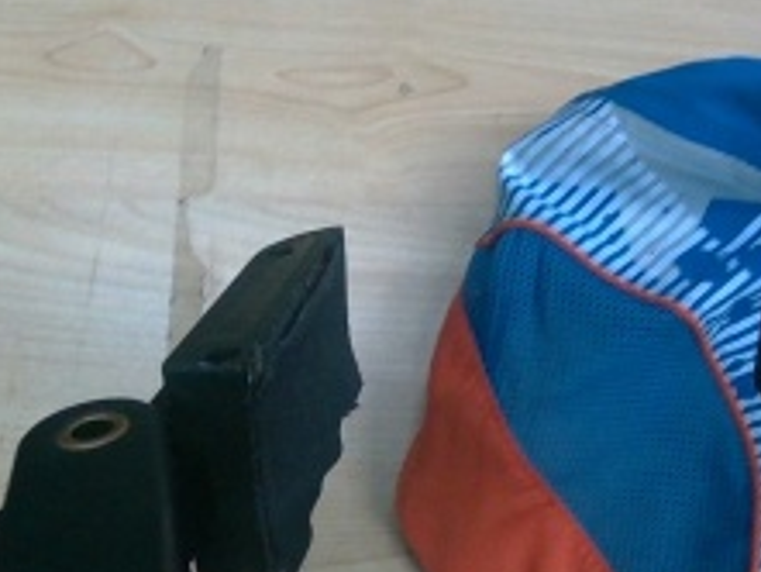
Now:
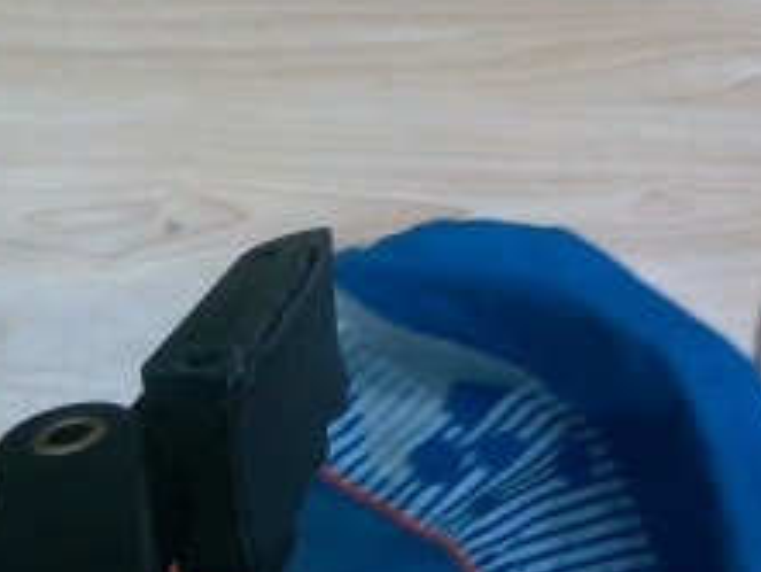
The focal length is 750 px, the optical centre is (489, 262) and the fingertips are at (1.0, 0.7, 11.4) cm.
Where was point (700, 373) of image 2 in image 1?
out of view
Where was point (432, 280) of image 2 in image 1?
[714, 94]
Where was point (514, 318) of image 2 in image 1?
out of view
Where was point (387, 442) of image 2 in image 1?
[652, 250]
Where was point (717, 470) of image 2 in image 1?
out of view
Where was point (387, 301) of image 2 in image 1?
[666, 114]
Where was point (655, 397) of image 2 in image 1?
out of view
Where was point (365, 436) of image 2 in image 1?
[630, 245]
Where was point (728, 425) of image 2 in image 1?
out of view
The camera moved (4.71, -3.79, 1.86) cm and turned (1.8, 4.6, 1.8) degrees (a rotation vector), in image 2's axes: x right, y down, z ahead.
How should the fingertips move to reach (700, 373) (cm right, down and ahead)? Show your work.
Match in image 1: out of view, so can't triangulate
Estimated depth ~ 12.9 cm
Right of the camera = (x - centre x) * depth / focal length = (700 - 489) * 12.9 / 750 = 3.6 cm
Down from the camera = (y - centre y) * depth / focal length = (373 - 262) * 12.9 / 750 = 1.9 cm
From the fingertips = (right, down, depth) - fingertips = (3.6, 1.9, 12.9) - (1.0, 0.7, 11.4) = (2.6, 1.2, 1.5) cm
Between the fingers? maybe
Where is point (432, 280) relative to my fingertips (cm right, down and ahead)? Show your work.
Match in image 1: (714, 94)
Lens distortion: small
Without the rotation = (714, 94) rotated by (-1.8, -4.6, -1.8) degrees = (644, 116)
Shift in x = 644 - 432 = 212 px
Pixels from centre = 644 - 489 = 155 px
Depth = (focal length * move right - pixels from centre * move ahead) / shift = (750 * 4.71 - 155 * 1.86) / 212 = (3532.5 - 288.3) / 212 = 3244.2 / 212 = 15.3 cm
Right of the camera = (x - centre x) * depth / focal length = (432 - 489) * 15.3 / 750 = -1.2 cm
Down from the camera = (y - centre y) * depth / focal length = (280 - 262) * 15.3 / 750 = 0.4 cm
From the fingertips = (right, down, depth) - fingertips = (-1.2, 0.4, 15.3) - (1.0, 0.7, 11.4) = (-2.2, -0.3, 3.9) cm
Between the fingers? no
